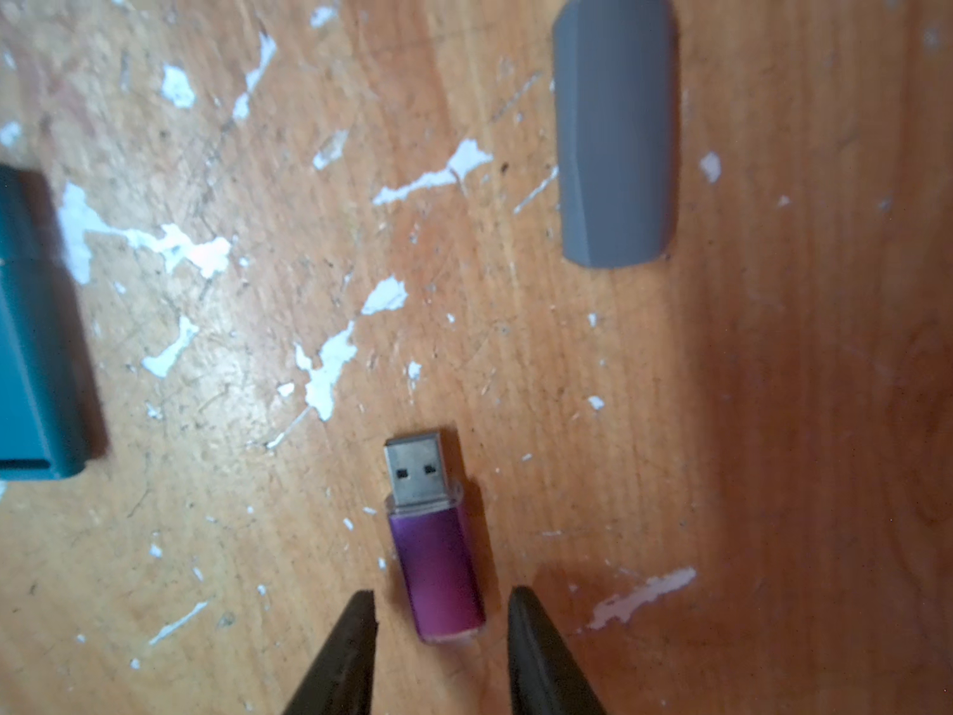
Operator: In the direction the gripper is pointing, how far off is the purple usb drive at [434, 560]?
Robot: Looks like 0.006 metres.
